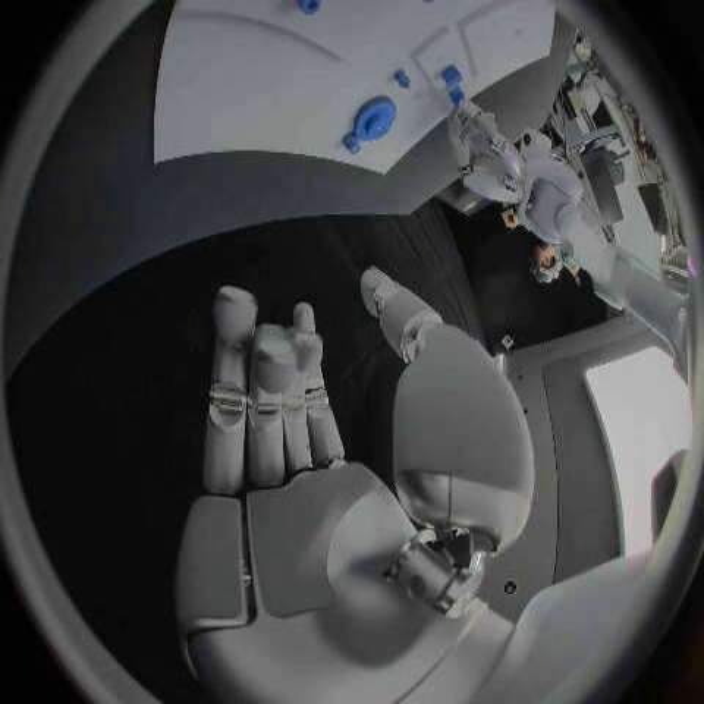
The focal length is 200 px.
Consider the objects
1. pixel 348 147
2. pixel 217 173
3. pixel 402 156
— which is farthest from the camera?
pixel 402 156

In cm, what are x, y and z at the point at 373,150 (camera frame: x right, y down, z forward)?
(4.4, -26.8, 26.3)

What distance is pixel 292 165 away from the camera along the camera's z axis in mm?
217

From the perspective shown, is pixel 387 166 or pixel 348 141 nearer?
pixel 348 141

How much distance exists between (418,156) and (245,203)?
37.5 cm

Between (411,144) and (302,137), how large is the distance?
22.9 centimetres

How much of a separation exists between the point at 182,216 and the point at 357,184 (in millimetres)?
326

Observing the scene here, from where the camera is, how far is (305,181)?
265 mm

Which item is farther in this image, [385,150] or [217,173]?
[385,150]

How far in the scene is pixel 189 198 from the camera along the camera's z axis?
15.5 centimetres

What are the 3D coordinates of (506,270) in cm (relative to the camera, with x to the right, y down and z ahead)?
(249.3, -100.9, 238.8)

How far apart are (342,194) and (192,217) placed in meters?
0.294

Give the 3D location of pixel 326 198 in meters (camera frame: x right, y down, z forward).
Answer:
(-0.041, -0.245, 0.350)

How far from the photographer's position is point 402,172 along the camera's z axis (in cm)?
39.1

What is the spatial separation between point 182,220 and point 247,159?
0.101m

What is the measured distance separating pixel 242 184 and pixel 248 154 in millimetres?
40

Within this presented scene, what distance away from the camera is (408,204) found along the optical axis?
65.5 cm

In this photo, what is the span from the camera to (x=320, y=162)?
240 millimetres

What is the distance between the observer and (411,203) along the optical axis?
0.648 metres

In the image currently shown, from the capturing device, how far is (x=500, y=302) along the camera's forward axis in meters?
2.639

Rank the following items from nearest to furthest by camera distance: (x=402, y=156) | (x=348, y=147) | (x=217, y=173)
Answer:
(x=217, y=173) < (x=348, y=147) < (x=402, y=156)

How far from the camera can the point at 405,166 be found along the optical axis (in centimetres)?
37.0
